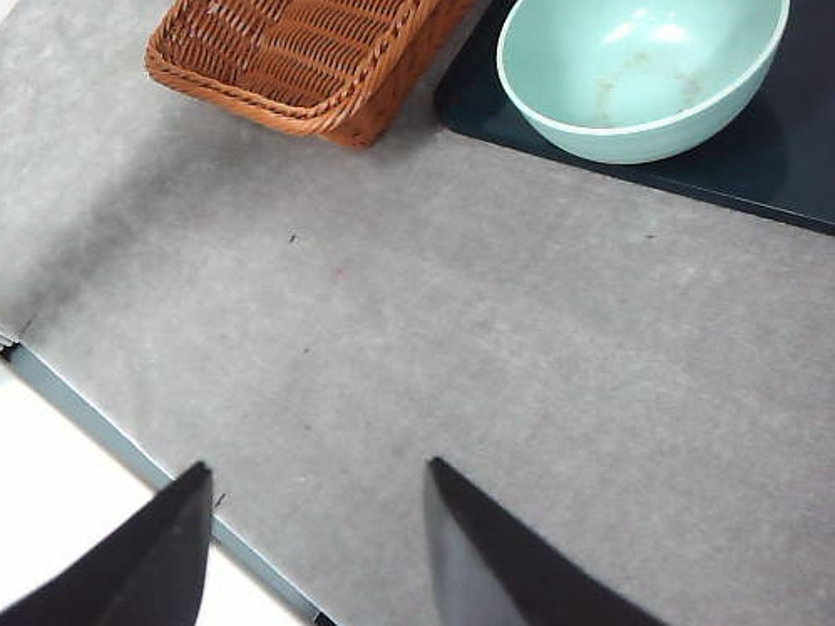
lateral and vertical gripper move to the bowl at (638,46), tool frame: right by 16.4 centimetres; up by 5.5 centimetres
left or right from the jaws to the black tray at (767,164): right
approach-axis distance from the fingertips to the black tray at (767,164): 23.0 centimetres
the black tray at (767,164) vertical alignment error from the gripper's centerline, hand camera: up by 0.8 centimetres
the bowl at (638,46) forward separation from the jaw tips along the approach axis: 30.3 centimetres
